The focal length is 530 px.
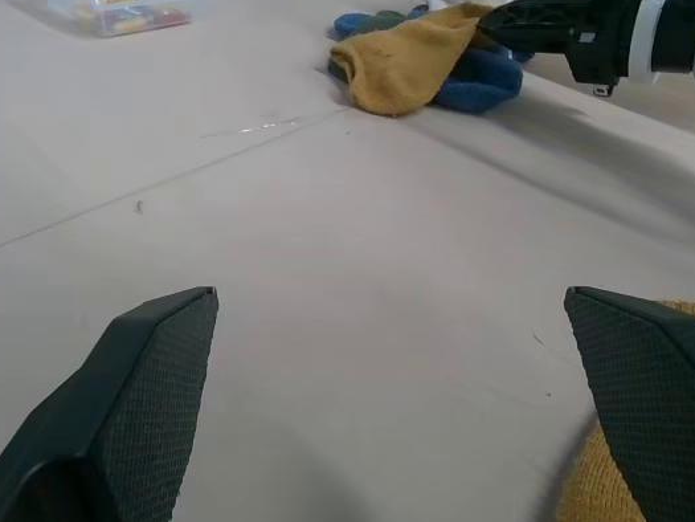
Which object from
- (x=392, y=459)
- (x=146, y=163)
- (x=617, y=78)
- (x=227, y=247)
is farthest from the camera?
(x=617, y=78)

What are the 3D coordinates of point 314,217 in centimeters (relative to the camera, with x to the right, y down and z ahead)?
(-1.5, -1.9, 23.5)

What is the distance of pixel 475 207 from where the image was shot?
10.12 inches

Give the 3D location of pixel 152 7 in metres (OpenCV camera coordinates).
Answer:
(-0.155, -0.203, 0.414)

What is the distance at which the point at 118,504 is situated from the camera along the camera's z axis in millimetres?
61

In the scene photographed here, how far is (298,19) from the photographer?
0.48 m

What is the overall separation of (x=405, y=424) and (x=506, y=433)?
0.100 ft

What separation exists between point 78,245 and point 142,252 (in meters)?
0.03

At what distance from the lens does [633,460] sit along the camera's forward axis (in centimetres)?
8.0

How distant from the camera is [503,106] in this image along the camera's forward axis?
14.38 inches

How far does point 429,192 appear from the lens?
0.26 m

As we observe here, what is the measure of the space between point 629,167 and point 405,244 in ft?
0.57

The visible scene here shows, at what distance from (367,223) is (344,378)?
89mm

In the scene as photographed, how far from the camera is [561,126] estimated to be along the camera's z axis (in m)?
0.35

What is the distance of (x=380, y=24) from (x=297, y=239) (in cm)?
27.9

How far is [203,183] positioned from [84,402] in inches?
7.83

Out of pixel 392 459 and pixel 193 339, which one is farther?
pixel 392 459

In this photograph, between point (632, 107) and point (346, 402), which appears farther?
point (632, 107)

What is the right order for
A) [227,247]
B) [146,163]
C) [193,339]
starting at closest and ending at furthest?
[193,339]
[227,247]
[146,163]

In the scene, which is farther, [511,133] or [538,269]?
[511,133]

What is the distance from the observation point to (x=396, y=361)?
0.17 metres

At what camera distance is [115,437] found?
0.06m

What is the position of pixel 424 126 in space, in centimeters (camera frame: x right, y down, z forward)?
(4.8, -8.4, 32.7)
